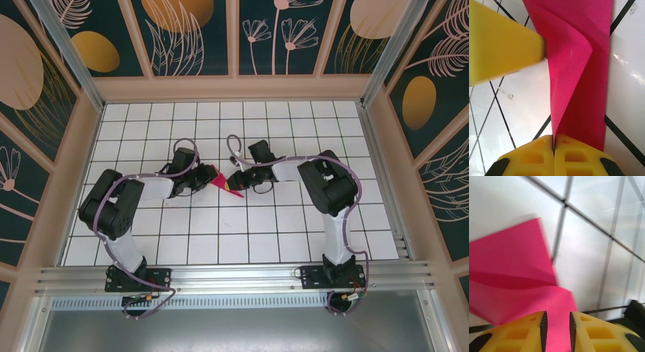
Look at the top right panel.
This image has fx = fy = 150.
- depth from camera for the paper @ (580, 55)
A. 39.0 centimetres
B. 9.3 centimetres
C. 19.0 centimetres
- B. 9.3 centimetres
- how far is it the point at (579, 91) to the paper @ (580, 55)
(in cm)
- 2.3 centimetres
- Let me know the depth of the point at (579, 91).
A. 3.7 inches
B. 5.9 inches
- A. 3.7 inches
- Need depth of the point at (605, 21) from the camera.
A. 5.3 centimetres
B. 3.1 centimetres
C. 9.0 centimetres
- C. 9.0 centimetres
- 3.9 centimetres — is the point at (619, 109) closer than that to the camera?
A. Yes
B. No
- B. No
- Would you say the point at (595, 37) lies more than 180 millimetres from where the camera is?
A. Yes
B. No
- B. No
